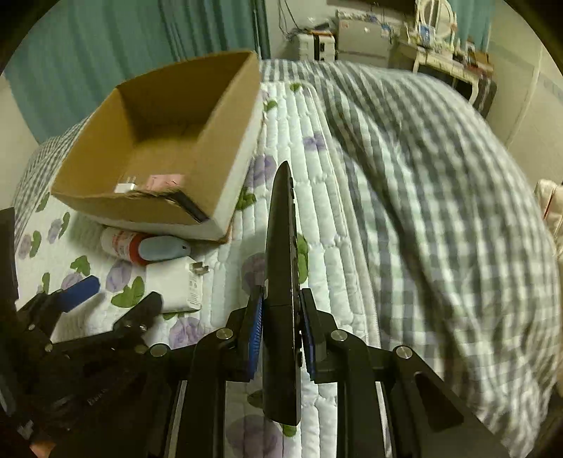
(1) In this picture, how far from the camera is the spot at [95, 217]?
Solution: about 18cm
(2) In this picture, how far from the camera is the spot at [349, 232]?
Solution: about 18cm
(3) In this picture, how far from the camera is the spot at [104, 168]?
Solution: about 23cm
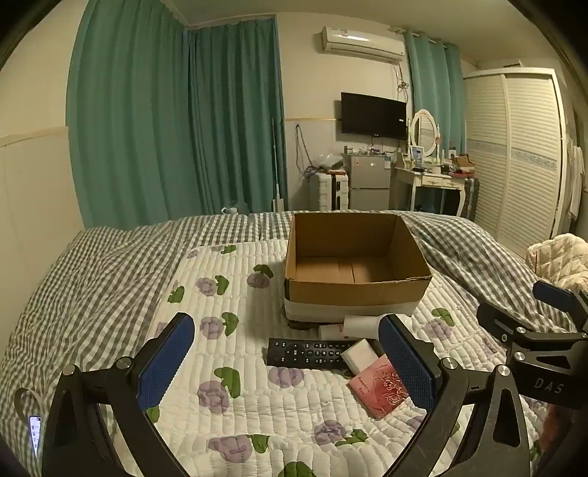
(4) In this picture, how far from the camera is the spot at [337, 230]?
Solution: about 46cm
(5) In this picture, how far from the camera is the spot at [300, 124]?
Solution: about 201cm
(6) In this picture, how far from the camera is the spot at [338, 90]?
Solution: about 183cm
